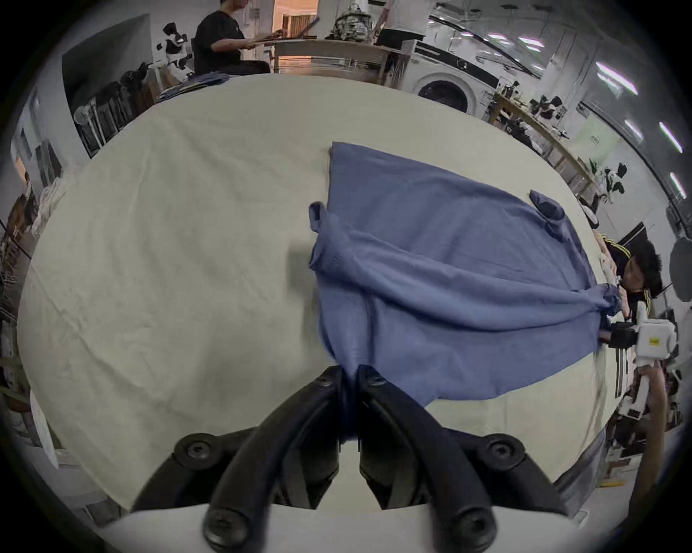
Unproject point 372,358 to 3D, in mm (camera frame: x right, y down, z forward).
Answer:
(19, 58, 138)

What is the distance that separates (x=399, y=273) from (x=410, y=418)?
0.375ft

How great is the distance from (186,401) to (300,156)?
0.28 metres

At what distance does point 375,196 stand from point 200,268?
7.60 inches

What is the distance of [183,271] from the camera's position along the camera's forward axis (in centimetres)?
14.5

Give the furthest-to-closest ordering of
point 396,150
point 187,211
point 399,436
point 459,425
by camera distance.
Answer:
point 396,150
point 187,211
point 459,425
point 399,436

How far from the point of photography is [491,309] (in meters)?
0.17

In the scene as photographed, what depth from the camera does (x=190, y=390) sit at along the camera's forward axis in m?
0.11

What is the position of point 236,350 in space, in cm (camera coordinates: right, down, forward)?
(-8.0, 5.4, 13.1)

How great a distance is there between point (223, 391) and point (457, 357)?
0.616 ft

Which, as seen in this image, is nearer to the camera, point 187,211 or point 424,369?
point 424,369

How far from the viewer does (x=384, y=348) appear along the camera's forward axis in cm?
14.2

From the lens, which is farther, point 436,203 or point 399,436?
point 436,203

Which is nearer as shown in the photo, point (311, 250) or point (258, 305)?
point (258, 305)

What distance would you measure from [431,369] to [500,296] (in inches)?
4.45

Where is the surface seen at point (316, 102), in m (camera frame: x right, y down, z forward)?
(-0.065, -0.380, 0.339)

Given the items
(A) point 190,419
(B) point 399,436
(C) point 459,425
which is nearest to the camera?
(B) point 399,436

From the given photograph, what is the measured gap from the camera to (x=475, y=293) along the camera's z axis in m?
0.17

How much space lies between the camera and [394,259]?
165 mm

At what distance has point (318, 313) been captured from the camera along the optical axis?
0.505ft

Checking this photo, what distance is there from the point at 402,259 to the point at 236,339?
0.14 m

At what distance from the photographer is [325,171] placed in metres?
0.23

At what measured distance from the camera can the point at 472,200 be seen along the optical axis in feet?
0.84
